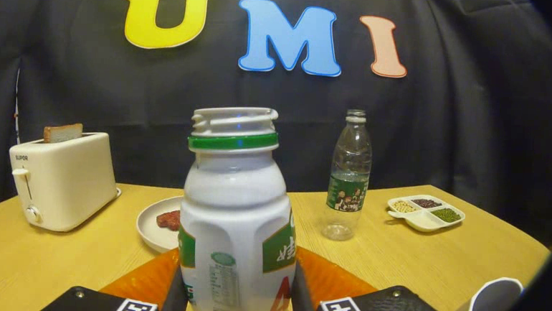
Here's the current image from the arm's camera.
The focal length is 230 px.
Input: Length of the straight line joining the white bottle near 236,238 and the surface at 178,302?
Output: approximately 0.050 m
Input: what is distance of the white bottle near 236,238 to the camera
Output: approximately 0.083 m
Input: Tell me the distance from the viewpoint to the surface at 263,229.
Output: approximately 0.088 m
Input: Which is the closer of the two, the surface at 137,128 or the surface at 365,61?
Output: the surface at 137,128
Input: Say how far the surface at 239,8 is from the surface at 365,61.
Output: approximately 0.458 m
Input: how far away is the surface at 239,8 from the camera in this shot
Output: approximately 0.581 m
Input: what depth is the surface at 170,302 at
Output: approximately 0.072 m
